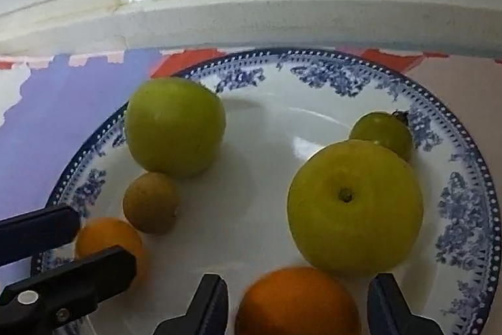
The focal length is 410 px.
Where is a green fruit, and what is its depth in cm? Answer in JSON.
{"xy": [173, 118], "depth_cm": 17.1}
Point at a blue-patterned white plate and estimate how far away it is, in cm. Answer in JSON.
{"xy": [290, 101], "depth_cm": 21.8}
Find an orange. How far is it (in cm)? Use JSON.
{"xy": [297, 330], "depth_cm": 9.9}
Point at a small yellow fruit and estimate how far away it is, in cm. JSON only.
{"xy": [151, 199], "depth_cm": 16.8}
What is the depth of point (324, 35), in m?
0.234
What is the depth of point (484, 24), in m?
0.199
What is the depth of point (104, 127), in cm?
21.9
